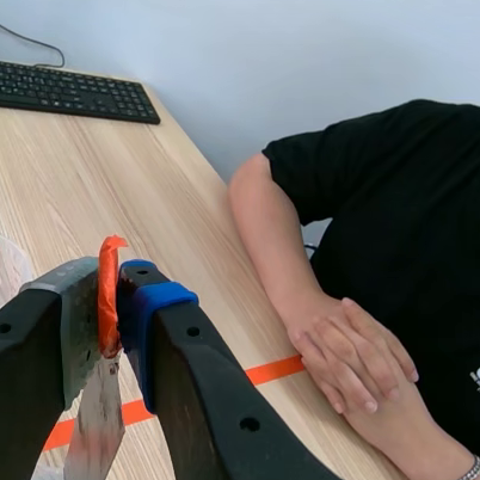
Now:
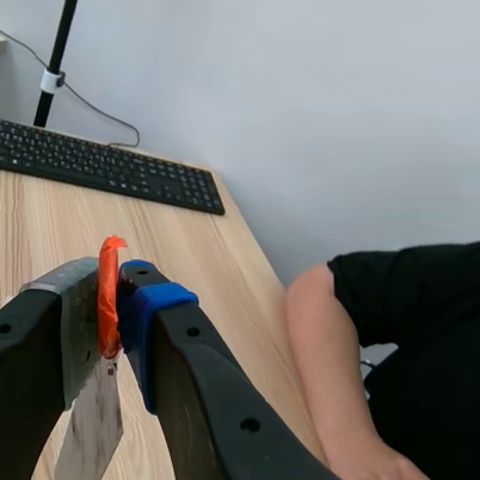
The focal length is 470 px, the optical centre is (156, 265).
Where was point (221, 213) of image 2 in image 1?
[157, 121]
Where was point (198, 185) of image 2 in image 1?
[131, 97]
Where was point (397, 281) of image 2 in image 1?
[326, 156]
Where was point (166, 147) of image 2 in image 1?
[93, 64]
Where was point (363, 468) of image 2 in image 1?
[312, 319]
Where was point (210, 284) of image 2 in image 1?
[156, 187]
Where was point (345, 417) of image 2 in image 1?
[293, 282]
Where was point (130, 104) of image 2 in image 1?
[49, 22]
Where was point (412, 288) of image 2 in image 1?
[340, 160]
